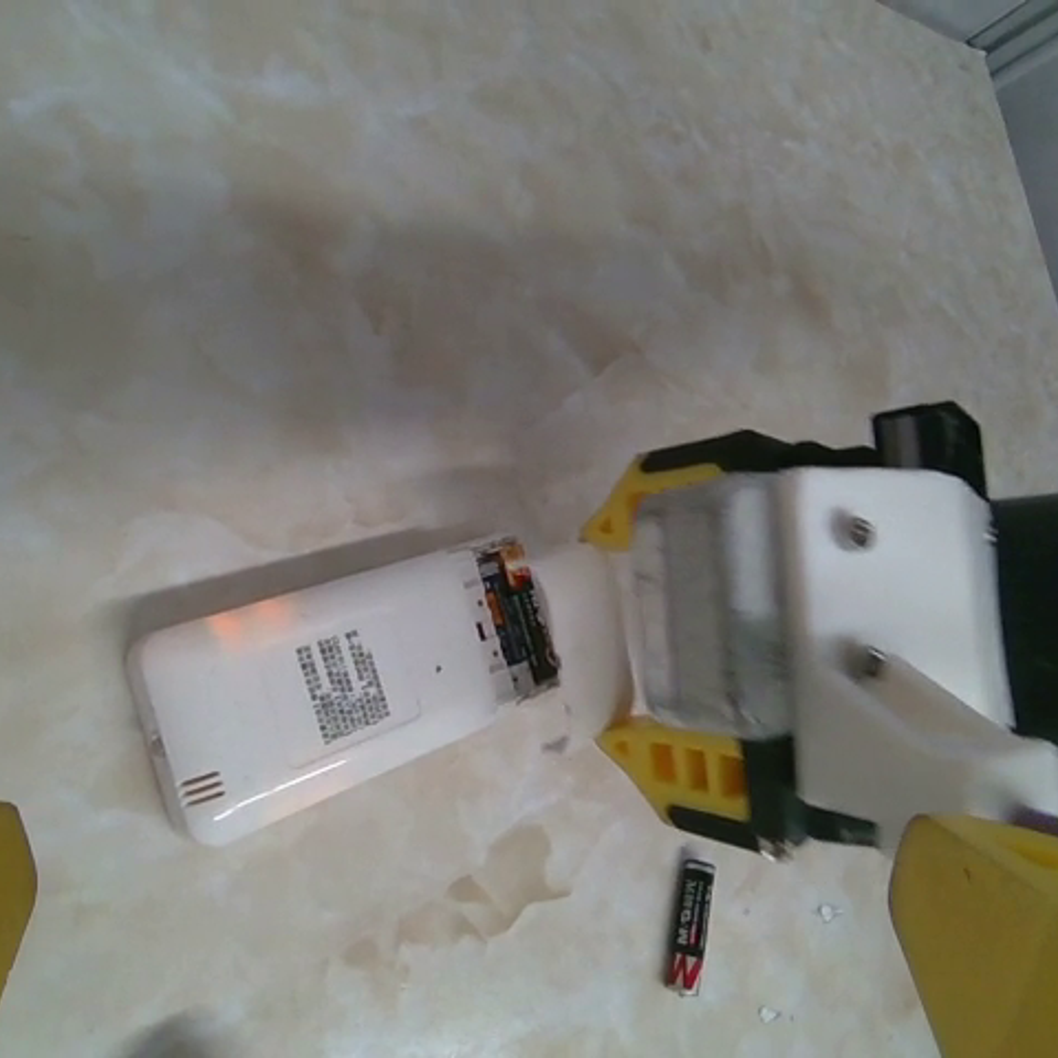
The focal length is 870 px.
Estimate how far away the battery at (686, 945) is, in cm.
27.7
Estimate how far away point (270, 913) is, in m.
0.221
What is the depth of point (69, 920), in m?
0.195
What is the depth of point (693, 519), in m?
0.143
